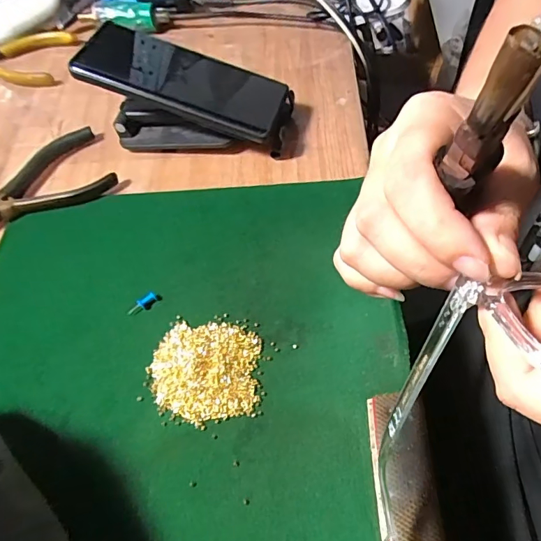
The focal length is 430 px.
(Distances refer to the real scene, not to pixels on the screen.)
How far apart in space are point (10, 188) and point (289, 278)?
9.89 inches

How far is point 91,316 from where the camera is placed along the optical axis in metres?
0.34

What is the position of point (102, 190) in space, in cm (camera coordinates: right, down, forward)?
(-13.6, -6.2, 40.3)

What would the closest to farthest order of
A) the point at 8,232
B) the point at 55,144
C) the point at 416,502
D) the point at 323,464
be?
the point at 416,502 → the point at 323,464 → the point at 8,232 → the point at 55,144

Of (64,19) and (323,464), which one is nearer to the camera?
(323,464)

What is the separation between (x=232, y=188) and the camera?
1.282 ft

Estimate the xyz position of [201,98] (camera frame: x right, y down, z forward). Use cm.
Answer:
(-5.5, -14.6, 41.7)

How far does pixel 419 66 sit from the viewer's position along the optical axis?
615 mm

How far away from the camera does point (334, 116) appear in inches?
16.90

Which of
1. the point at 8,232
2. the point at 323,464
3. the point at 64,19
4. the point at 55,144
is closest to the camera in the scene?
the point at 323,464

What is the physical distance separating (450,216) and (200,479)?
213 millimetres

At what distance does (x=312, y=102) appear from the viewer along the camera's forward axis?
17.61 inches

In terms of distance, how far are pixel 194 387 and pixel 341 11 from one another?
0.45 metres

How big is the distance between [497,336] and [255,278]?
22.4 centimetres

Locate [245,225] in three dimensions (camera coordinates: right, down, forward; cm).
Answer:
(-1.7, -3.4, 36.4)

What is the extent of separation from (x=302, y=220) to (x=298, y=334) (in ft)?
0.34

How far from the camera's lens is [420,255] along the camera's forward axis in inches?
5.56

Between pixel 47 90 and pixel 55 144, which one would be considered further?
pixel 47 90

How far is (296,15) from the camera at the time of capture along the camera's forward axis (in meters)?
0.52

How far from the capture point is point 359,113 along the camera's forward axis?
43.0cm

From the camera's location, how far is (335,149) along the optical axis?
0.41m

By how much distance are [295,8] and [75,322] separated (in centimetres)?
40.3
